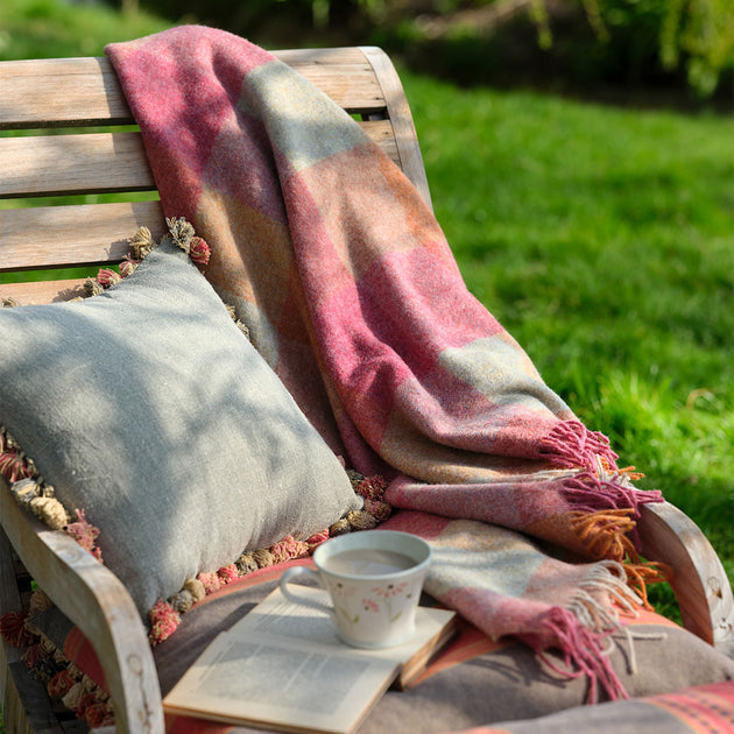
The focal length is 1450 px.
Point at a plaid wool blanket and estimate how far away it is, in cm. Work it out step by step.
Location: (390, 344)
Edges: (157, 36), (623, 693)
Size in pixels = √((623 - 157)² + (693 - 36)²) = 805 px
Actual size ≈ 89.0 cm
Depth = focal length × actual size / size in pixels = 1450 × 89.0 / 805 = 160.3 cm
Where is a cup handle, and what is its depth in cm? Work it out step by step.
Location: (300, 597)
Edges: (286, 570), (329, 614)
Size in pixels = √((329 - 286)² + (614 - 570)²) = 62 px
Actual size ≈ 5.1 cm
Depth = focal length × actual size / size in pixels = 1450 × 5.1 / 62 = 119.3 cm
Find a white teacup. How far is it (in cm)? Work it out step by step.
Location: (368, 585)
Edges: (281, 586), (422, 584)
Size in pixels = √((422 - 281)² + (586 - 584)²) = 141 px
Actual size ≈ 11.4 cm
Depth = focal length × actual size / size in pixels = 1450 × 11.4 / 141 = 117.2 cm
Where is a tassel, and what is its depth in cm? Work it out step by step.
Location: (576, 653)
Edges: (541, 619), (628, 697)
Size in pixels = √((628 - 541)² + (697 - 619)²) = 117 px
Actual size ≈ 9.7 cm
Depth = focal length × actual size / size in pixels = 1450 × 9.7 / 117 = 120.2 cm
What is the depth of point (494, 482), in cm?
142.2
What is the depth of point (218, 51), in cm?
169.4
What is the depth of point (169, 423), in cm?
130.9
